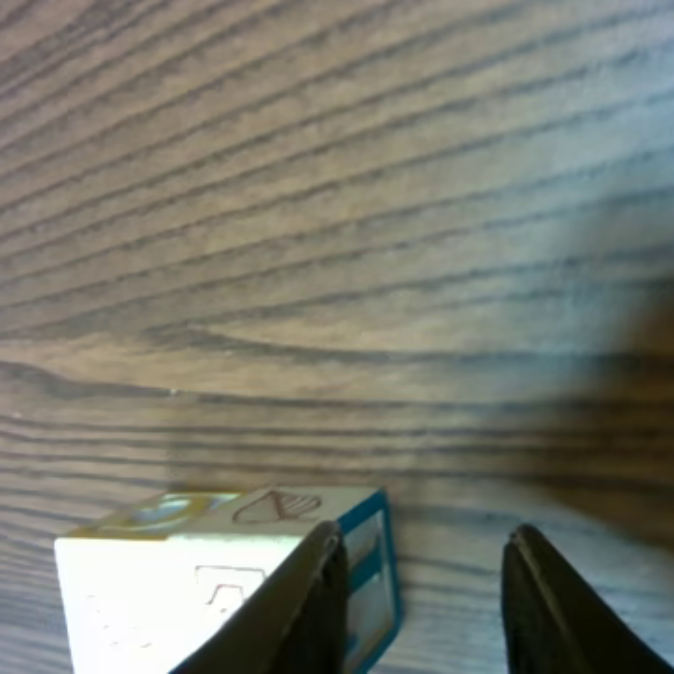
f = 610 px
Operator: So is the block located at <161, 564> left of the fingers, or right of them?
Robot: left
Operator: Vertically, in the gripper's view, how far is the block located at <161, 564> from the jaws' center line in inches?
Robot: down: 0.4
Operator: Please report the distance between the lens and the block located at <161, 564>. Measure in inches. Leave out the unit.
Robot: 4.3
